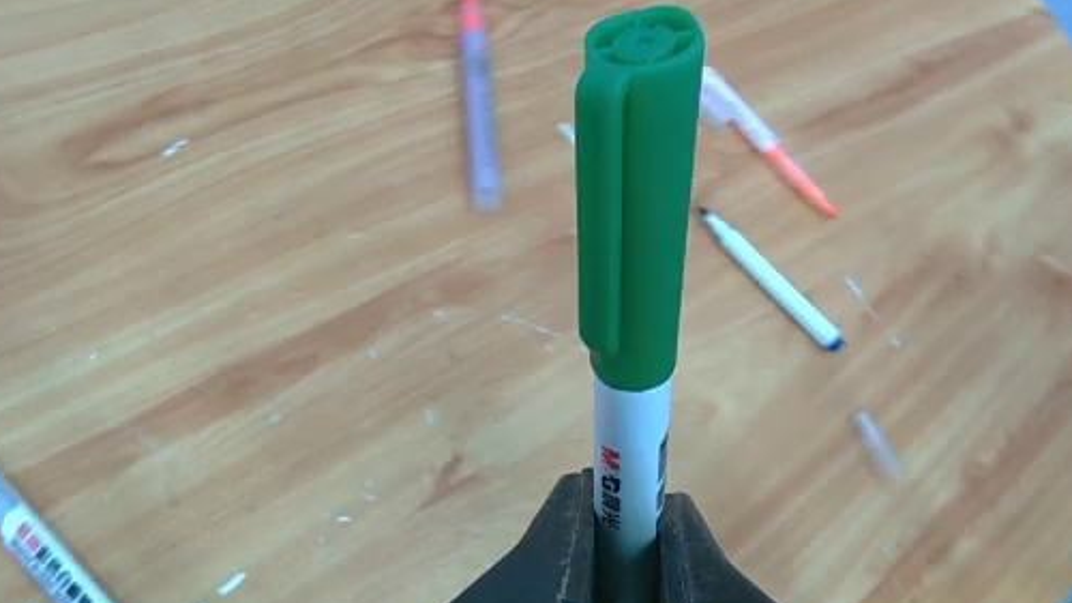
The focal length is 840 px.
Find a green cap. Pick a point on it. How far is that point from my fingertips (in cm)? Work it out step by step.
Where the fingertips would meet: at (630, 504), depth ≈ 14.9 cm
Green cap: at (637, 91), depth ≈ 7.7 cm
Forward = object depth - fingertip depth = 7.7 - 14.9 = -7.2 cm
Right of the fingertips ≈ 0.1 cm
Down from the fingertips ≈ -4.7 cm
Total distance = sqrt(forward^2 + right^2 + down^2) = sqrt((-7.2)^2 + 0.1^2 + (-4.7)^2) = 8.6 cm
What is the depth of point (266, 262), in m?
0.289
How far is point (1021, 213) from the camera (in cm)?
46.8
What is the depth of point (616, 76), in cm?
7.7
